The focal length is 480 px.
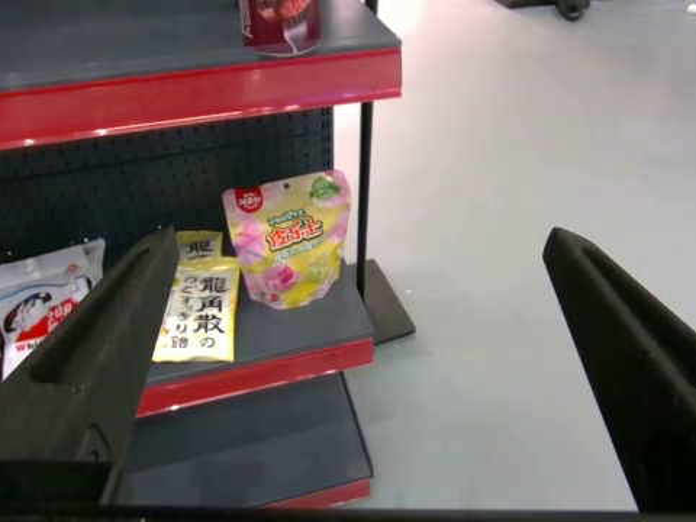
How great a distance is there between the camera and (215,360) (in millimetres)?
655

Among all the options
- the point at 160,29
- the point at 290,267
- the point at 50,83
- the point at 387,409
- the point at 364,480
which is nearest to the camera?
the point at 50,83

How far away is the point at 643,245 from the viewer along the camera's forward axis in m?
1.68

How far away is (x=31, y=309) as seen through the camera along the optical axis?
0.66m

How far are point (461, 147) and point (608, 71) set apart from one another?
1069 mm

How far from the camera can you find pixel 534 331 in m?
1.38

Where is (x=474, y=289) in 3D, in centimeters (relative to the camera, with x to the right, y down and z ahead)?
(38.9, 8.7, 148.9)

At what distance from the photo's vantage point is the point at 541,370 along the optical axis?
50.92 inches

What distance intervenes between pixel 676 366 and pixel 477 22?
10.339 feet

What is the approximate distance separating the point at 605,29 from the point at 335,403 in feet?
9.16

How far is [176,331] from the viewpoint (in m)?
0.67

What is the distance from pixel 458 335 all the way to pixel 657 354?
1.31 metres

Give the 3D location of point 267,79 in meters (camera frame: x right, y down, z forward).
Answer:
(-0.064, -0.145, 0.377)

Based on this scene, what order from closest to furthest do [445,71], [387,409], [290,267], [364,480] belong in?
[290,267], [364,480], [387,409], [445,71]

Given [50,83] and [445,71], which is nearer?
[50,83]

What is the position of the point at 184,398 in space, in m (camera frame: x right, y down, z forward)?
(-0.227, 0.192, 0.656)

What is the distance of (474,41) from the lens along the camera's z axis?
2669 millimetres

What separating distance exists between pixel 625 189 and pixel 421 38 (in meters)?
1.40

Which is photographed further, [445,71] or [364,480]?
[445,71]

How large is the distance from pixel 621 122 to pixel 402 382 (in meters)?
1.65

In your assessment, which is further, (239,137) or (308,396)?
(308,396)

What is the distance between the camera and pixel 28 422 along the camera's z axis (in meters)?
0.07

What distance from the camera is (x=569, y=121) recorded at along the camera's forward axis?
2130 mm
